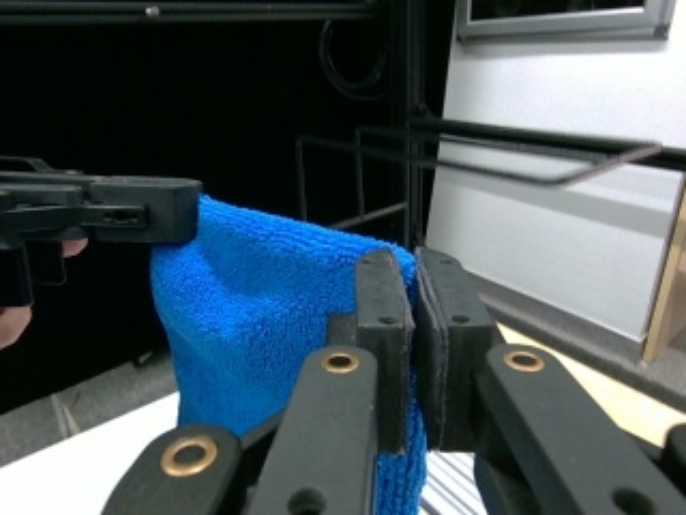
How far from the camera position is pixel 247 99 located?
129.6cm

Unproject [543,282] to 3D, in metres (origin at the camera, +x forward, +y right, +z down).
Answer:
(1.567, 0.688, 0.084)

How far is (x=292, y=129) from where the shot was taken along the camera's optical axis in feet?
4.610

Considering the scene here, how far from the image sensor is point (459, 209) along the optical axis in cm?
175.1

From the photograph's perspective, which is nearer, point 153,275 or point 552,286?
point 153,275

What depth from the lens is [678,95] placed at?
109.8 cm

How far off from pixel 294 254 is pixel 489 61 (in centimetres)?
152.9

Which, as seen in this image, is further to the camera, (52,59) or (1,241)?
(52,59)

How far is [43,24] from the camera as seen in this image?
92.8 cm

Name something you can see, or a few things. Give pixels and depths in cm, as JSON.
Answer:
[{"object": "blue cloth", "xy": [262, 322], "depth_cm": 17.0}]

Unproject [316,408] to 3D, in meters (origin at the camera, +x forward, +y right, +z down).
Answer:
(0.061, -0.003, 0.020)

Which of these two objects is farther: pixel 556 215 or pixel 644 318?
pixel 556 215

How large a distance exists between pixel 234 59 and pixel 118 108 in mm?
322

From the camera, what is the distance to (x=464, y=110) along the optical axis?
1.593 metres

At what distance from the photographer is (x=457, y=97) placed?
1.599m

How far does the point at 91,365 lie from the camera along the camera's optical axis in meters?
1.330

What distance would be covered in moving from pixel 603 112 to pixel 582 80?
109mm

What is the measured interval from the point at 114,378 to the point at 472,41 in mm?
1567
